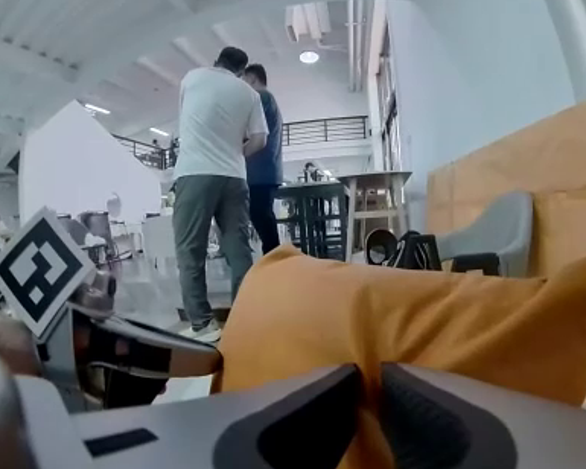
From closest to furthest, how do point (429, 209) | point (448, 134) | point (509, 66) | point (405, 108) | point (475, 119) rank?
point (509, 66) < point (475, 119) < point (448, 134) < point (429, 209) < point (405, 108)

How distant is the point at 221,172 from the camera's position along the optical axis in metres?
1.240

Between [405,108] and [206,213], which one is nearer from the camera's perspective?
[206,213]

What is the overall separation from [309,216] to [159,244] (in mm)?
2072

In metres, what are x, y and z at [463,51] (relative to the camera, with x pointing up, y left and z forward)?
(1.000, -0.796, 0.791)

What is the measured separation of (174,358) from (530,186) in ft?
2.942

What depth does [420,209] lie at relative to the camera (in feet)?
4.859

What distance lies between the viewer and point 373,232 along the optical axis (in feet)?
4.925

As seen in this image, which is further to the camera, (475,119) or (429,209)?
(429,209)

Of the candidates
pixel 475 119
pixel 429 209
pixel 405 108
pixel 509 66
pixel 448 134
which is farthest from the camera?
pixel 405 108

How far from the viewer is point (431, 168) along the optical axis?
1494 millimetres

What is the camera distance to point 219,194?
4.169 ft

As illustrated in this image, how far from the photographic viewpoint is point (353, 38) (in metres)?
4.430

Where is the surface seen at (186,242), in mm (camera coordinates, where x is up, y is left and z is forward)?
(-40, 570, 1240)

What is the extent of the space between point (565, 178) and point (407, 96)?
2.178m

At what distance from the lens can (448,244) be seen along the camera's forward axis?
793 mm

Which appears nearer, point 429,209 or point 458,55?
point 458,55

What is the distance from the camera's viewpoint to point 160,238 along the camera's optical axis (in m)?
2.979

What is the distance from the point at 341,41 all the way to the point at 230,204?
624.1cm

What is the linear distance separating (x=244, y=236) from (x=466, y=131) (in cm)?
135.2

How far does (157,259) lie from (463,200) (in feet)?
11.431

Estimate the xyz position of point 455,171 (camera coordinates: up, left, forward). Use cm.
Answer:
(35.6, -83.2, 97.9)

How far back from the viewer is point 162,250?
3006mm
